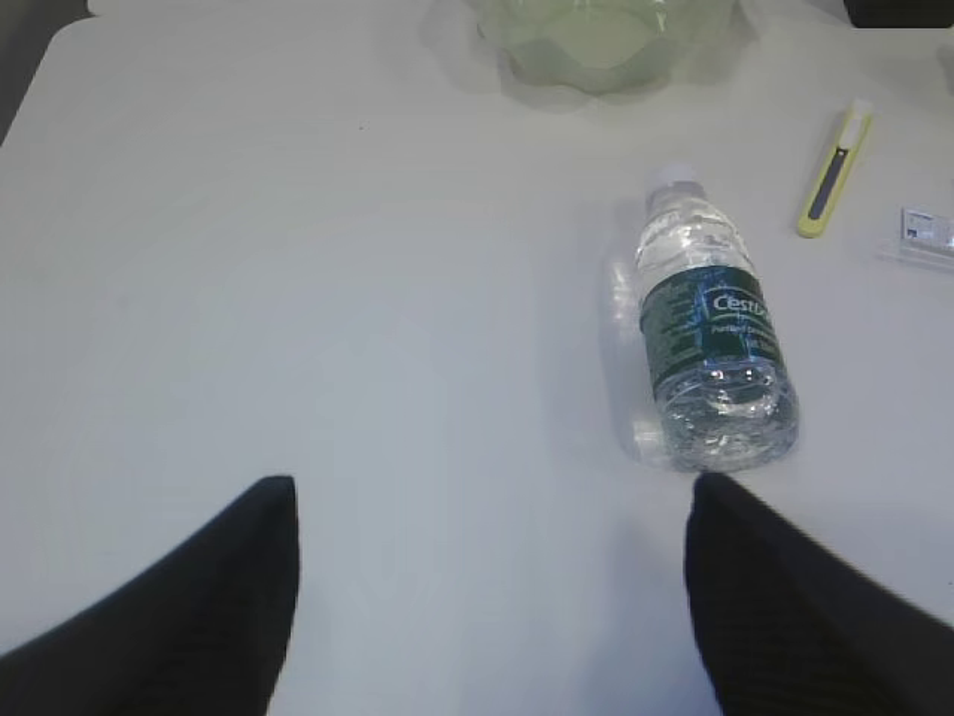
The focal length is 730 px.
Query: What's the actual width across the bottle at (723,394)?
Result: around 5.8 cm
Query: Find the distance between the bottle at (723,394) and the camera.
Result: around 32.3 cm
